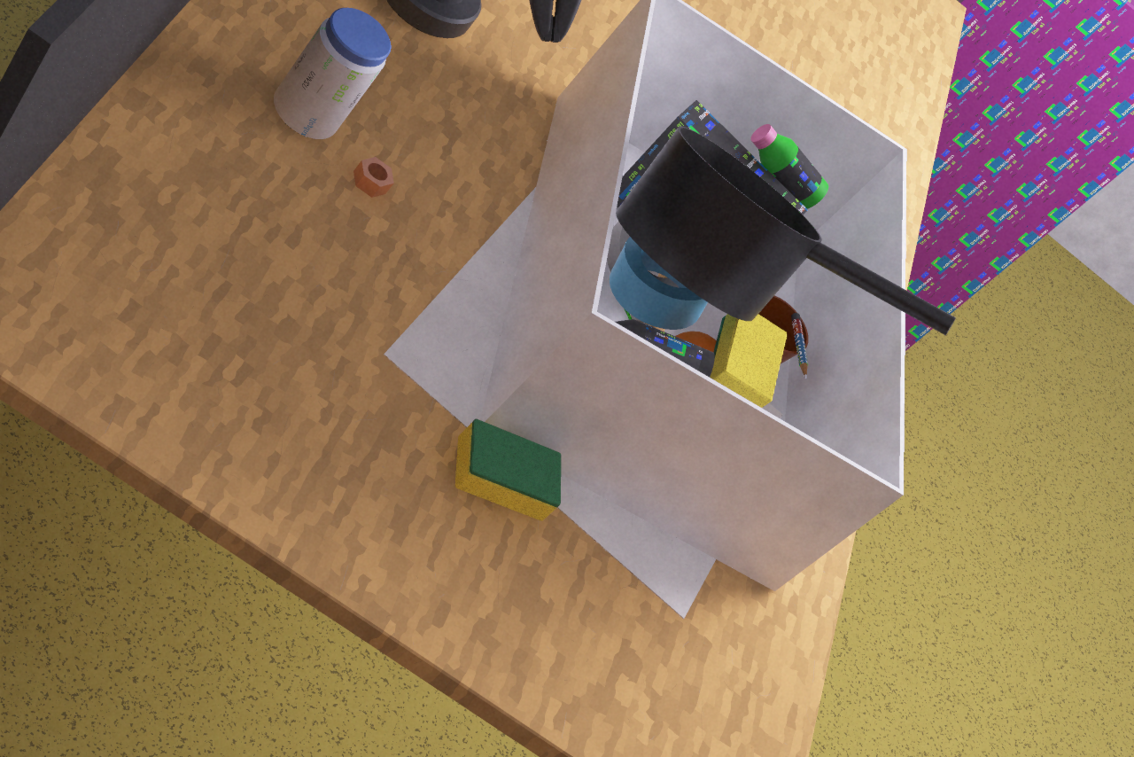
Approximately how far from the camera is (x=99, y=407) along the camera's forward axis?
1.66 m

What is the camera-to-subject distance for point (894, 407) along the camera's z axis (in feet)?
6.56

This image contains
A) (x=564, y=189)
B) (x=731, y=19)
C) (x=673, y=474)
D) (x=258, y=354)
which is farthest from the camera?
(x=731, y=19)

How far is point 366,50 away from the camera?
1.94 m

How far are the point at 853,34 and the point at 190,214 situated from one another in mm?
1403

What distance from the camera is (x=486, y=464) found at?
6.052ft

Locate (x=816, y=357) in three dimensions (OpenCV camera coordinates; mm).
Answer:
(310, -26, 2235)

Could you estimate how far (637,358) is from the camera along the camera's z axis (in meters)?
1.81

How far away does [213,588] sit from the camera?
9.092 feet

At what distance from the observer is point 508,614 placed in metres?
1.80

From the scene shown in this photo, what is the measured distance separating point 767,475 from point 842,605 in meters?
1.75

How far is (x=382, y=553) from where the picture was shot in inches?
68.97

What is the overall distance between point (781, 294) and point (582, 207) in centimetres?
47.4

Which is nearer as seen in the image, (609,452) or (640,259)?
(609,452)

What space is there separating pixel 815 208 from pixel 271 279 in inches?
33.08

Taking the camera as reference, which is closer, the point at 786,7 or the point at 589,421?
the point at 589,421

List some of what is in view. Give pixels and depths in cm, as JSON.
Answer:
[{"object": "bottle", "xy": [789, 166], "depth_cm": 220.7}, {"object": "nut", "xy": [373, 176], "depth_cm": 205.3}]

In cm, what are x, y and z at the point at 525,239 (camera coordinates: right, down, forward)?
(-4.9, -16.4, 213.0)
